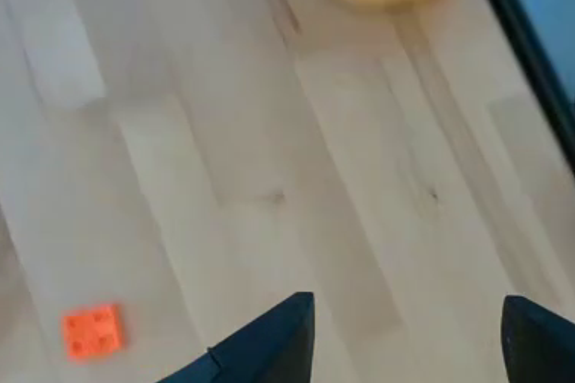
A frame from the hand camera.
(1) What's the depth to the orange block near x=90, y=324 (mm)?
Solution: 324
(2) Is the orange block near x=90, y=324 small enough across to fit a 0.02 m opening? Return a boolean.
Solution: False
